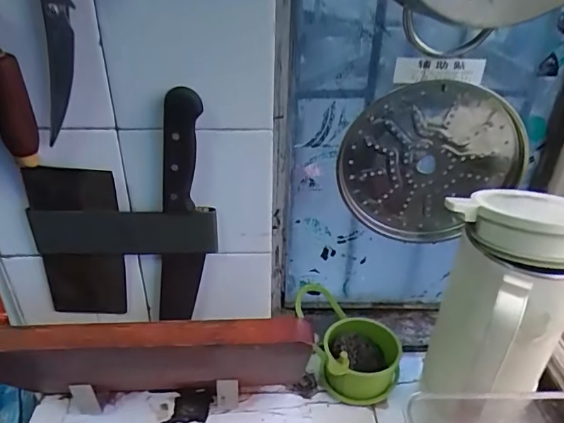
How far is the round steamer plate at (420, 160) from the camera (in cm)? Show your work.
Edges: (336, 162), (528, 162)
Real size ≈ 25.1 cm
Size in the image = 528 - 336 = 192 px
Focal length ≈ 450 px
Distance = focal length * real size / size in the image = 450 * 25.1 / 192 = 58.8 cm
